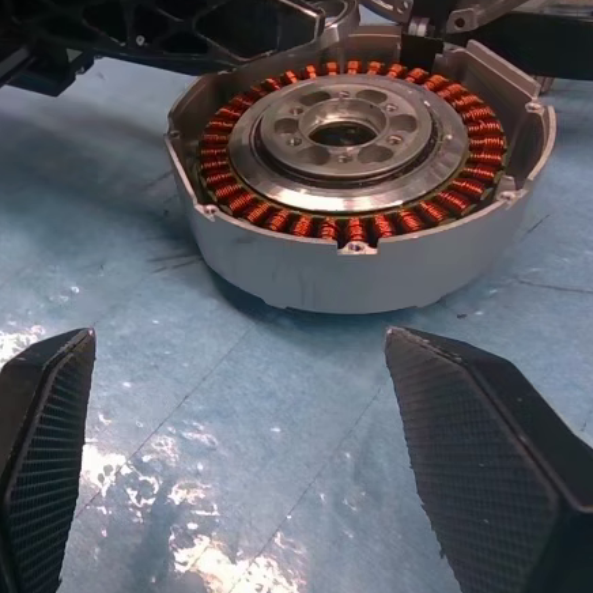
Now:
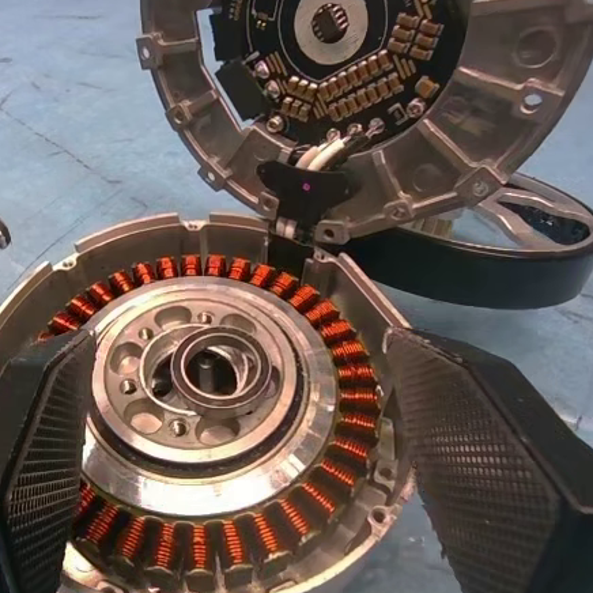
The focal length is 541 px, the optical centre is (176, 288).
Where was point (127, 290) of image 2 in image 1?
[277, 88]
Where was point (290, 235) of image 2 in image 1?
[422, 33]
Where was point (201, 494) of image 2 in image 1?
[357, 198]
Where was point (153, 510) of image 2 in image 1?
[318, 210]
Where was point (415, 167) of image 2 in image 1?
out of view
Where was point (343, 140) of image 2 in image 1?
out of view
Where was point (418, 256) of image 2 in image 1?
[542, 36]
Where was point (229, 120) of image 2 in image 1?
out of view
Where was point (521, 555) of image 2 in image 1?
on the gripper
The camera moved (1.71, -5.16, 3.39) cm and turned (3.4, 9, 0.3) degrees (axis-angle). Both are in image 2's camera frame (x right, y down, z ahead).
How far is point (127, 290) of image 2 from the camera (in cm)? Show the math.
Same point in image 1: (277, 88)
Lens distortion: small
Corrected for the turn = (277, 88) rotated by (-3.4, -9, -0.3) degrees = (189, 126)
Parallax in y = 126 - 290 = -164 px
Pixels from centre = 126 - 288 = -162 px
Depth = (focal length * move down - pixels from centre * move ahead) / parallax = (541 * (-5.16) - (-162) * 3.39) / (-164) = (-2791.56 - (-549.18)) / (-164) = -2242.38 / (-164) = 13.7 cm
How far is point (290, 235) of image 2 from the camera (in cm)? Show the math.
Same point in image 1: (422, 33)
Lens distortion: small
Corrected for the turn = (422, 33) rotated by (-3.4, -9, -0.3) degrees = (320, 83)
Parallax in y = 83 - 235 = -152 px
Pixels from centre = 83 - 288 = -205 px
Depth = (focal length * move down - pixels from centre * move ahead) / parallax = (541 * (-5.16) - (-205) * 3.39) / (-152) = (-2791.56 - (-694.95)) / (-152) = -2096.61 / (-152) = 13.8 cm
